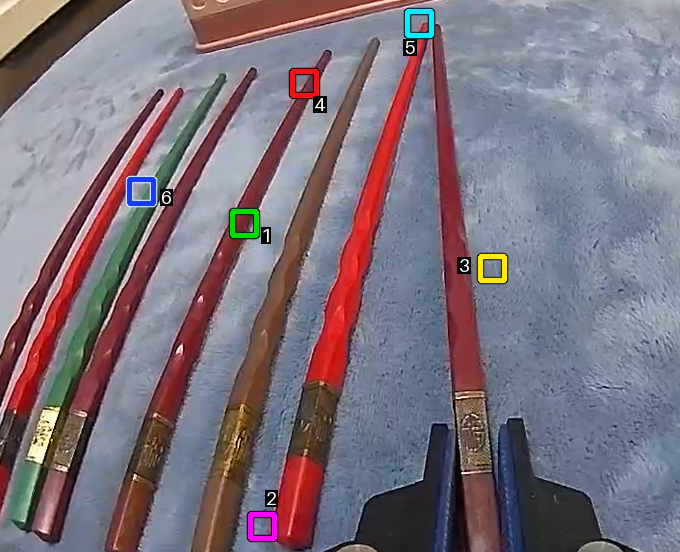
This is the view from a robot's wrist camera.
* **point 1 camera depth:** 20 centimetres
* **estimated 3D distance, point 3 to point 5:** 18 centimetres
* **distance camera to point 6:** 25 centimetres
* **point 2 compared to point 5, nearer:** Point 2
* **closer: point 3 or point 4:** Point 3
